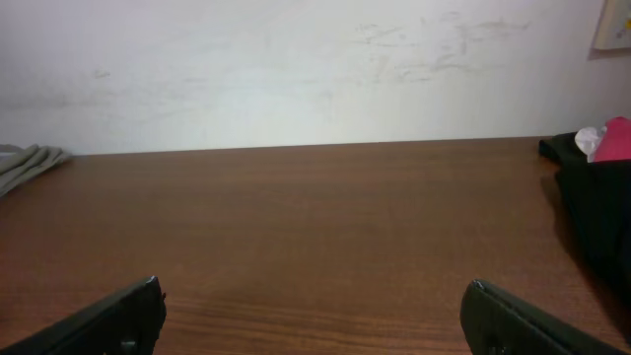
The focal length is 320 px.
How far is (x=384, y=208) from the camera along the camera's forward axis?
436 millimetres

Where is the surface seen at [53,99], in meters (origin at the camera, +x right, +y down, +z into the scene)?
(-0.560, -0.167, 0.685)

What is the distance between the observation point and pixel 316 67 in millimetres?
580

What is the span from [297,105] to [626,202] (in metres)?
0.486

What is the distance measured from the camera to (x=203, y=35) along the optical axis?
581 mm

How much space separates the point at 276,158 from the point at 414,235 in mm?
325

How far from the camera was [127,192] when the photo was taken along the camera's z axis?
56.5 centimetres

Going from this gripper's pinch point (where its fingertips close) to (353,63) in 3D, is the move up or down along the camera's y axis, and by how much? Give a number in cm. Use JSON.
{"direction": "up", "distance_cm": 23.5}

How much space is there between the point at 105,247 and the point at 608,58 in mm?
813

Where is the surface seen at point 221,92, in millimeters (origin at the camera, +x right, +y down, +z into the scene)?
(-179, -165, 626)

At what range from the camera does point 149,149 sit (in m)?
0.712

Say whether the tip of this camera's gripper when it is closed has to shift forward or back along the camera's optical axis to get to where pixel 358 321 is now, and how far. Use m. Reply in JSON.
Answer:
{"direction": "forward", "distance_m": 0.192}

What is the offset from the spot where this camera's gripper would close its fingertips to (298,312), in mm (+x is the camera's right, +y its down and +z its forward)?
(-13, 94, 208)

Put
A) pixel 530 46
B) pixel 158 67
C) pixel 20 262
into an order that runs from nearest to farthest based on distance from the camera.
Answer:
pixel 20 262 < pixel 530 46 < pixel 158 67

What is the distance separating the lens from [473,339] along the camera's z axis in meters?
0.088

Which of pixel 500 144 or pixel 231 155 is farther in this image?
pixel 231 155

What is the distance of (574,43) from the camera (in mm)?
507

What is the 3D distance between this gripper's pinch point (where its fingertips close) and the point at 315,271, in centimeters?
26.1

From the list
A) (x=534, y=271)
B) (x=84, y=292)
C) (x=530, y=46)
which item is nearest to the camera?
(x=534, y=271)

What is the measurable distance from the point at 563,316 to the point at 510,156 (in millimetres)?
321

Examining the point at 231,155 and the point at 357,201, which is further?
the point at 231,155

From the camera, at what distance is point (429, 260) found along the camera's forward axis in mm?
342

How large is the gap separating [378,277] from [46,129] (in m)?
0.810

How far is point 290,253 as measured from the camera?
0.378 m

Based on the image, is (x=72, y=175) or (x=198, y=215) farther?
(x=72, y=175)

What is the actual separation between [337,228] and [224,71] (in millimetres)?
386

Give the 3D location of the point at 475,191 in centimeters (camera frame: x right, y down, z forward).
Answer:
(22.9, 2.2, 44.8)
